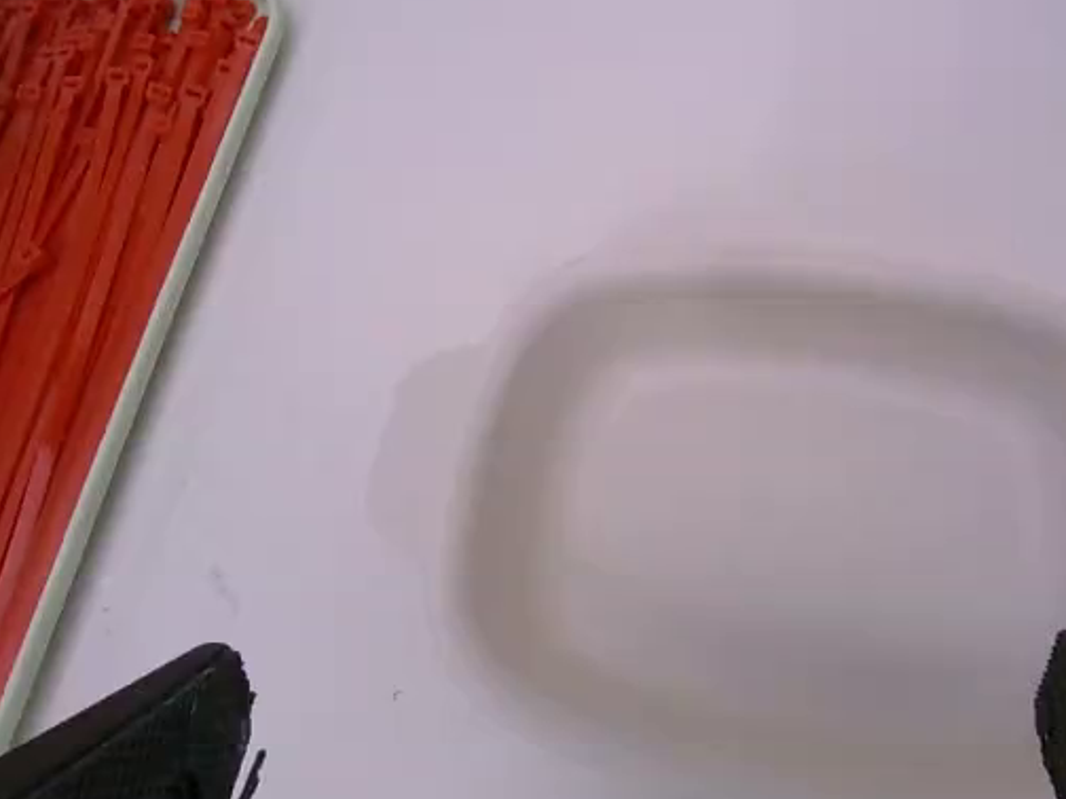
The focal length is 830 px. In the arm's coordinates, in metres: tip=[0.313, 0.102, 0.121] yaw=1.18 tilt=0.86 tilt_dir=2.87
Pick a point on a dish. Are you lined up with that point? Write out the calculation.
Dish: at (809, 299)
Spot straight below the gripper: (727, 710)
Gap right in the picture ≈ 0.031 m
Gap up in the picture ≈ 0.116 m
Picture right, in the arm's axes = (cos(yaw), sin(yaw)) = (cos(1.18), sin(1.18)) = (0.381, 0.925)
Picture up, in the arm's axes = (-sin(yaw), cos(yaw)) = (-0.925, 0.381)
Move = gap right × picture right + gap up × picture up = 0.031 × (0.381, 0.925) + 0.116 × (-0.925, 0.381) = (-0.095, 0.073) m
Goal = tip + move = (0.313, 0.102) + (-0.095, 0.073) = (0.218, 0.175) m
Length of the move = √((-0.095)² + 0.073²) = 0.120 m
Lined up (within 0.02 m)? 0.120 ≥ 0.02, so no
